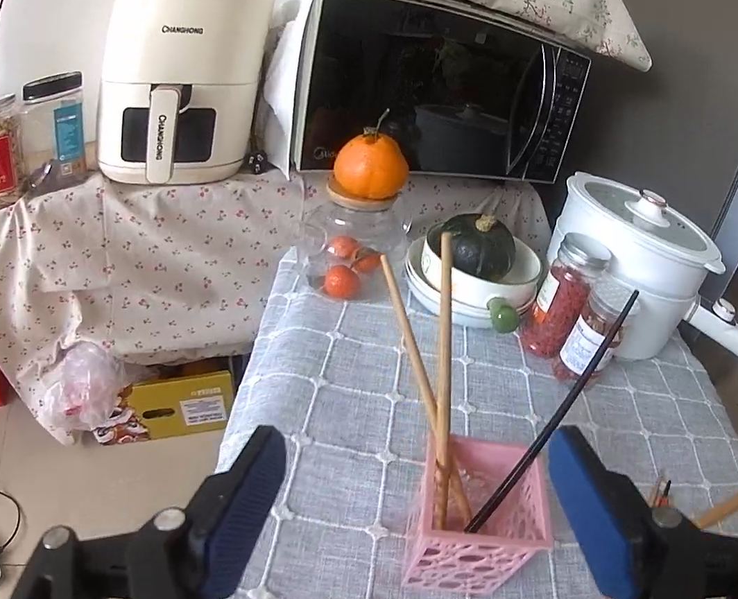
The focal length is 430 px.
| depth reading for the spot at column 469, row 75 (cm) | 52 |
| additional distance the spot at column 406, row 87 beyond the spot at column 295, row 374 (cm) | 11 |
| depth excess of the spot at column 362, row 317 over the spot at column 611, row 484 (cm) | 42 |
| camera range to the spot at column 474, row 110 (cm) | 56 |
